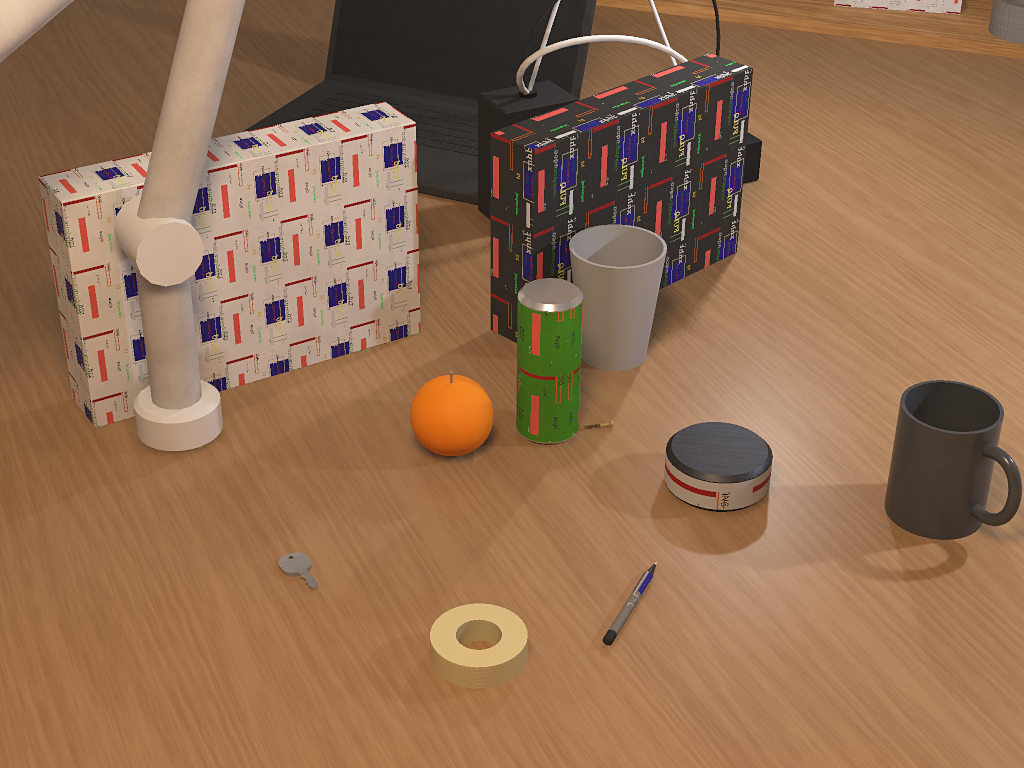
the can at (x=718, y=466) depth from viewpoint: 1.3 meters
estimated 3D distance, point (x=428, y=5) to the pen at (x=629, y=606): 1.0 meters
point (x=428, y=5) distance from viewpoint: 2.0 meters
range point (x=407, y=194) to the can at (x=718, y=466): 0.4 meters
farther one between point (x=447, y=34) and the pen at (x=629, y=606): point (x=447, y=34)
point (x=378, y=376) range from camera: 1.5 meters
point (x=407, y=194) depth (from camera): 1.4 meters
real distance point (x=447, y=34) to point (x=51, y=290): 0.6 meters
